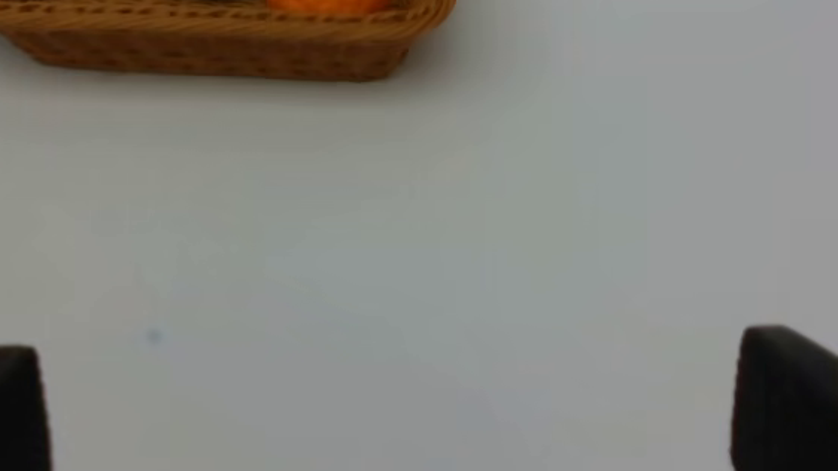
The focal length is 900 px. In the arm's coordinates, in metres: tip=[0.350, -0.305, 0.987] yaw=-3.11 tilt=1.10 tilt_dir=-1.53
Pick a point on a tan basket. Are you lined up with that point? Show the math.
Tan basket: pixel (184, 43)
Going straight down, the gripper lands: below the picture
Gap right in the picture ≈ -0.111 m
Gap up in the picture ≈ 0.336 m
Picture right, in the arm's axes = (cos(yaw), sin(yaw)) = (cos(-3.11), sin(-3.11)) = (-1.000, -0.032)
Picture up, in the arm's axes = (-sin(yaw), cos(yaw)) = (0.032, -1.000)
Move = gap right × picture right + gap up × picture up = -0.111 × (-1.000, -0.032) + 0.336 × (0.032, -1.000) = (0.122, -0.332) m
Goal = tip + move = (0.350, -0.305) + (0.122, -0.332) = (0.472, -0.637) m
Distance to move = √(0.122² + (-0.332)²) = 0.354 m
Lined up (within 0.02 m)? 0.354 ≥ 0.02, so no
